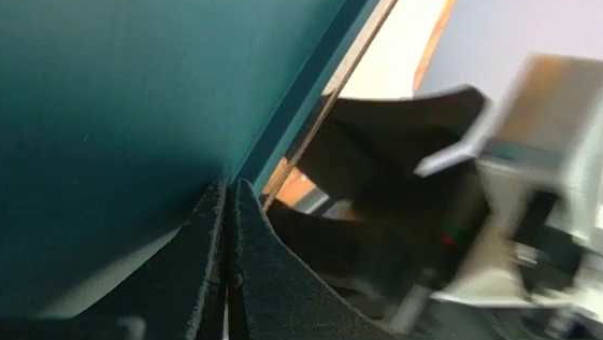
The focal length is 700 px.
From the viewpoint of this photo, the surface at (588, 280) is 18.8 cm away.
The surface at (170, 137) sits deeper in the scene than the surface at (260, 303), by 2.8 cm.
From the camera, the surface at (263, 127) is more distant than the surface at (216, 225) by 3.1 cm.
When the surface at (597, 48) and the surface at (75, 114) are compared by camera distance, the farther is the surface at (597, 48).
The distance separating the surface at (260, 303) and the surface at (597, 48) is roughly 82.1 cm.
